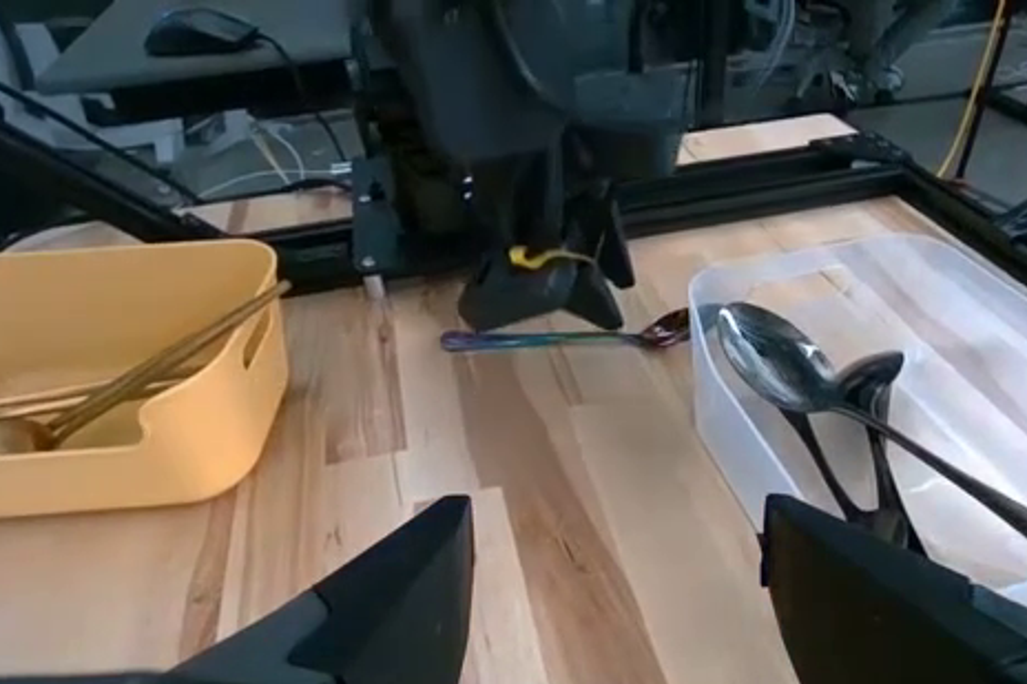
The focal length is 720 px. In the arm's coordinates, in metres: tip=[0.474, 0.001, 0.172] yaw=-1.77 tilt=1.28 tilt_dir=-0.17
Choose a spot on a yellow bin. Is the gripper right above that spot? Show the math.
Yellow bin: pixel (12, 324)
Spot straight below the gripper: below the image
Error right in the image: about -0.335 m
Error up in the image: about 0.272 m
Image right, in the arm's axes = (cos(yaw), sin(yaw)) = (cos(-1.77), sin(-1.77)) = (-0.198, -0.980)
Image up, in the arm's axes = (-sin(yaw), cos(yaw)) = (0.980, -0.198)
Move = error right * image right + error up * image up = -0.335 * (-0.198, -0.980) + 0.272 * (0.980, -0.198) = (0.333, 0.274) m
Target = tip + move = (0.474, 0.001) + (0.333, 0.274) = (0.807, 0.275) m
Distance to move = sqrt(0.333^2 + 0.274^2) = 0.431 m
Lined up (within 0.02 m)? 0.431 >= 0.02, so no
